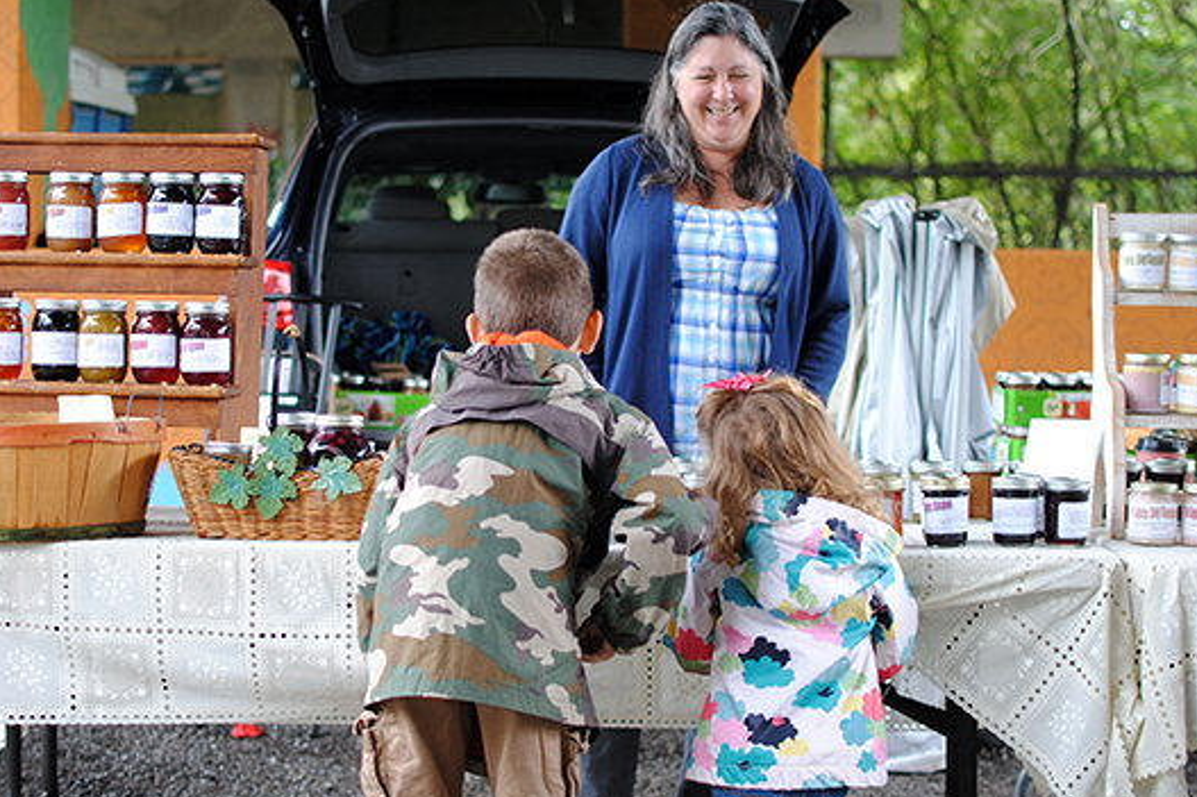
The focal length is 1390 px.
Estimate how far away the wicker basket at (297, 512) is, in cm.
243.8
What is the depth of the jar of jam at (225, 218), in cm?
294.5
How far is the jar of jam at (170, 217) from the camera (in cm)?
293.6
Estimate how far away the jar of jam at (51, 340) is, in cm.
288.3
